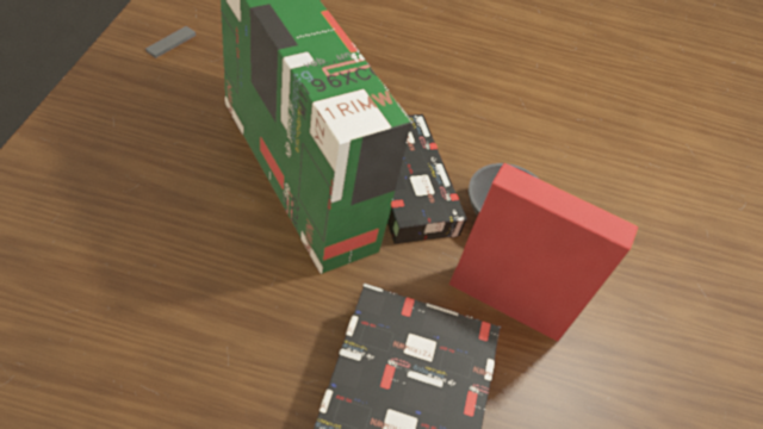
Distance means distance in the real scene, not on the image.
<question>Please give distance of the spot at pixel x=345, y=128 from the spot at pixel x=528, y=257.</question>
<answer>0.187 metres</answer>
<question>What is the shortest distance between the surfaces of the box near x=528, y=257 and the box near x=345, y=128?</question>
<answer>0.072 metres</answer>
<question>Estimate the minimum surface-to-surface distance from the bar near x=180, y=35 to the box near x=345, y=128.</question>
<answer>0.107 metres</answer>
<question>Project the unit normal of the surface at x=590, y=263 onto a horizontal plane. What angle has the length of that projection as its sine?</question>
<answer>90°</answer>
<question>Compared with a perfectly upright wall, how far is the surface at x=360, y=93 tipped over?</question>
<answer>90°</answer>
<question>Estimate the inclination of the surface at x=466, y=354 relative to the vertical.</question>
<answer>90°</answer>
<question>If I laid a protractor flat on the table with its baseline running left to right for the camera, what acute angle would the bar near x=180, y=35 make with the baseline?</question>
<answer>54°</answer>
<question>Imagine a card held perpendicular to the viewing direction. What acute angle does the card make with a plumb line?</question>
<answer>51°</answer>
